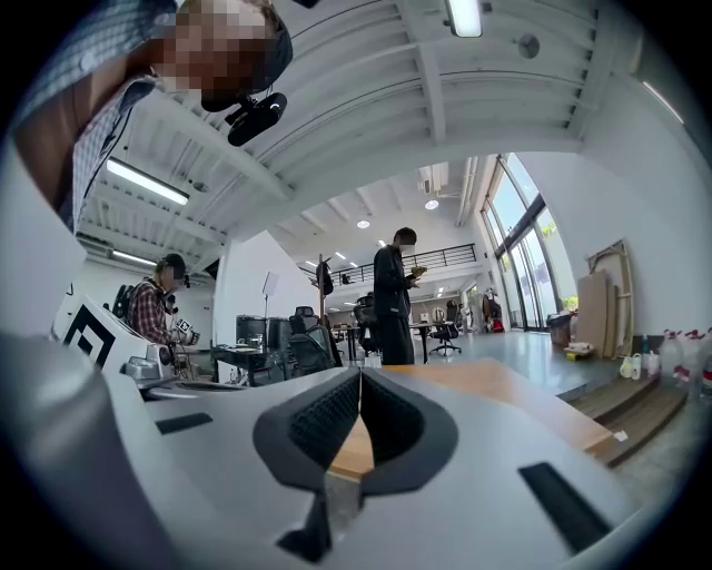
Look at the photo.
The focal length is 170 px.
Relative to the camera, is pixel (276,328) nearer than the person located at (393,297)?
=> no
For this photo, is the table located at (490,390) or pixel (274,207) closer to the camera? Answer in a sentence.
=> Of the table located at (490,390) and pixel (274,207), the one in front from the camera's view is the table located at (490,390).
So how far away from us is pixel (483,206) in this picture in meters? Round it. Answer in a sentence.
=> From the lens, pixel (483,206) is about 4.7 m away.
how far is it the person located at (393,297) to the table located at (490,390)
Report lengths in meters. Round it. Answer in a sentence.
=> Measured in 3D, the distance from the person located at (393,297) to the table located at (490,390) is 1.1 m.
